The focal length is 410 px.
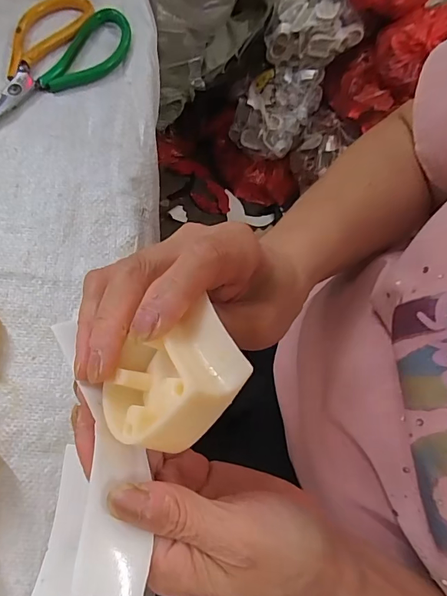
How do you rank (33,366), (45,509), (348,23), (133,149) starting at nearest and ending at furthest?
(45,509)
(33,366)
(133,149)
(348,23)

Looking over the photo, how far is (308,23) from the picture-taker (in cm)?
100.9

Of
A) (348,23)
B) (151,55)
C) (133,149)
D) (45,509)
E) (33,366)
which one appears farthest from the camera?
(348,23)

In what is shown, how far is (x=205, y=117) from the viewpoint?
1.204m

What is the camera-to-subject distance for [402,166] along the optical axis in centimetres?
31.7

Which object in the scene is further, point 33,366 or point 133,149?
point 133,149

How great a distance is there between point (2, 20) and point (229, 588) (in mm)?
489

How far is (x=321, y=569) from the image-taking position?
16.1cm

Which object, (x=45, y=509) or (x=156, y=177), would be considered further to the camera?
(x=156, y=177)

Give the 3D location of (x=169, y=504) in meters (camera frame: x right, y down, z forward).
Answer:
(-0.022, 0.081, 0.146)

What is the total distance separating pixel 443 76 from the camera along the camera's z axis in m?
0.306

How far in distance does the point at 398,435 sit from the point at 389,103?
37.98 inches

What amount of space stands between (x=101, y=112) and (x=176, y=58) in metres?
0.696

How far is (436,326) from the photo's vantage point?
0.235 m

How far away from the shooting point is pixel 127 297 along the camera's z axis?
0.534 ft

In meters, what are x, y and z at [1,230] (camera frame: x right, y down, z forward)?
(-0.181, -0.052, 0.299)

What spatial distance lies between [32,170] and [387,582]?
35.9 cm

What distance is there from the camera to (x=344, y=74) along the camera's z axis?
1.099m

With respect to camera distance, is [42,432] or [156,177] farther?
[156,177]

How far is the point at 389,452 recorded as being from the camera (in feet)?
0.864

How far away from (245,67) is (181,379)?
1.182 metres

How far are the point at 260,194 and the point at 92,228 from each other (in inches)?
37.97

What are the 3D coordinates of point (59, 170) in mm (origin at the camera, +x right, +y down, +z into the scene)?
(-141, -103, 328)
